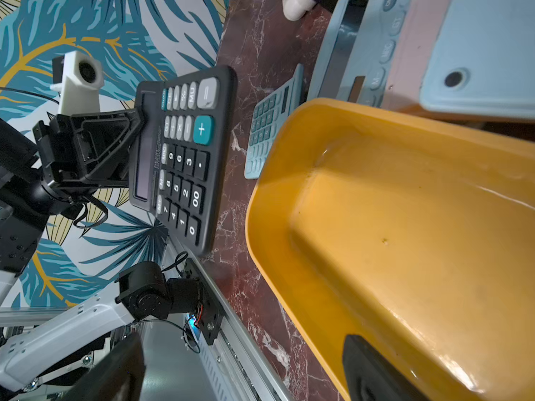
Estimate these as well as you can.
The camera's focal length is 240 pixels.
The gap from the gripper tips to the black calculator is around 14 cm.
Lining my fingers up with the shallow yellow-orange plastic storage box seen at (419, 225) takes a sideways move of 14 cm to the right.
The gripper's remaining advance to be level with the shallow yellow-orange plastic storage box is 10 cm.
